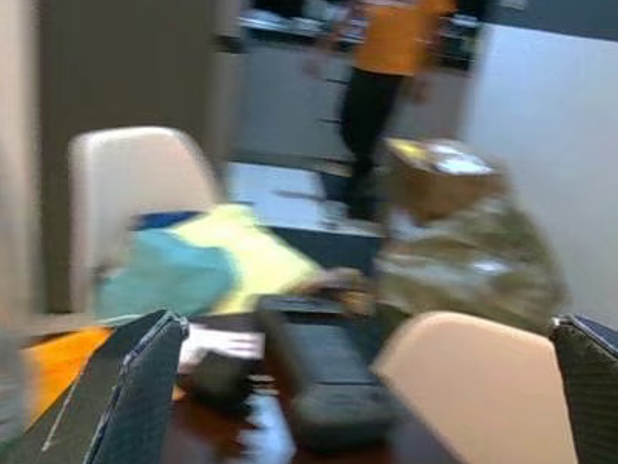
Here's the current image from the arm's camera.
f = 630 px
As far as I can tell, the spot at pixel x=432, y=361 is 65.3 cm from the camera.
Of the two, the spot at pixel x=83, y=174 and the spot at pixel x=296, y=398, the one nearest the camera is the spot at pixel x=296, y=398.
The actual distance between the spot at pixel x=2, y=273 and the spot at pixel x=187, y=239 is close to 80.2 cm.
The image puts the spot at pixel x=128, y=298 at a depth of 96.9 cm.
Behind the spot at pixel x=2, y=273, at a greater camera distance, sits the spot at pixel x=187, y=239, by 79.9 cm.
Seen from the camera, the spot at pixel x=218, y=390 lies at a depth of 48.9 cm.
The distance of the spot at pixel x=432, y=361 from the spot at pixel x=218, y=390 is about 25.8 cm.
